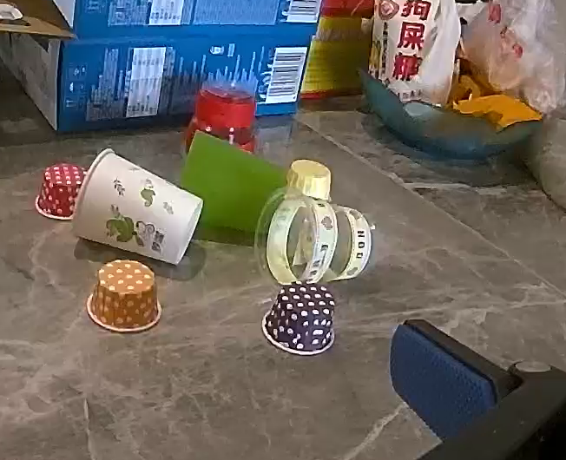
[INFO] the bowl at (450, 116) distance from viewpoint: 70 centimetres.
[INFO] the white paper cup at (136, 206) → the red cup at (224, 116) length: 19 centimetres.
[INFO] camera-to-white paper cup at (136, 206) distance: 45 centimetres.
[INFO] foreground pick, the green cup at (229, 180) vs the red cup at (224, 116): The green cup.
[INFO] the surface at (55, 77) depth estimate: 59 centimetres.
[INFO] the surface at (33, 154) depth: 58 centimetres.
